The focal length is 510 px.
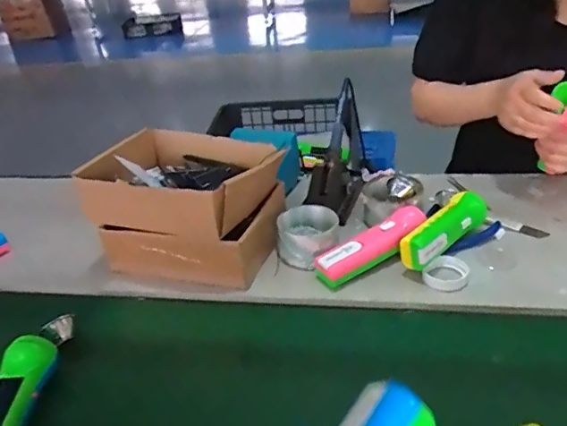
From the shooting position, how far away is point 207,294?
2.139 feet

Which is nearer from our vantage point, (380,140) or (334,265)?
(334,265)

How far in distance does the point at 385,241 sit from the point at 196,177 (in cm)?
26.3

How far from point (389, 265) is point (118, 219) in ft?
1.15

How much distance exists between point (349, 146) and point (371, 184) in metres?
0.74

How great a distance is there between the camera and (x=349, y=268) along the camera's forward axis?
2.087ft

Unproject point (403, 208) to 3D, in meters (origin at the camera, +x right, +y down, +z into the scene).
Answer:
(0.163, -0.005, 0.696)

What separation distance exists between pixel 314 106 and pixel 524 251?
3.337 feet

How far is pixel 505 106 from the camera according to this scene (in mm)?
743

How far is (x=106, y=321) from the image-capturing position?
0.64 meters

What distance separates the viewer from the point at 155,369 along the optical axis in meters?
0.66

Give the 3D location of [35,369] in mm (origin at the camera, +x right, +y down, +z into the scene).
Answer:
(-253, 159, 523)

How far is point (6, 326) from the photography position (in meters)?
0.67

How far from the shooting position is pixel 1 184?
1.01 metres

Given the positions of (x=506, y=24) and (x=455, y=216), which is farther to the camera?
(x=506, y=24)

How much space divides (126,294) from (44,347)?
14.8 centimetres

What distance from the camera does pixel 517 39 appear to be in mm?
888

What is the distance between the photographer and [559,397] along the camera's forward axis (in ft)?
1.55

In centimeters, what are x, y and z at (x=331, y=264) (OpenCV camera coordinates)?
(5.9, 6.4, 63.5)

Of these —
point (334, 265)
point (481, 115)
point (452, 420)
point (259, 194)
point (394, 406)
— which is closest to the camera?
point (394, 406)

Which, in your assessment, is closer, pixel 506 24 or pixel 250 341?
pixel 250 341

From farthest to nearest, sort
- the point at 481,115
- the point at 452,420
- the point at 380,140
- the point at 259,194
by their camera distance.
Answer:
the point at 380,140, the point at 481,115, the point at 259,194, the point at 452,420

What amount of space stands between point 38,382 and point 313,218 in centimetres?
39.1
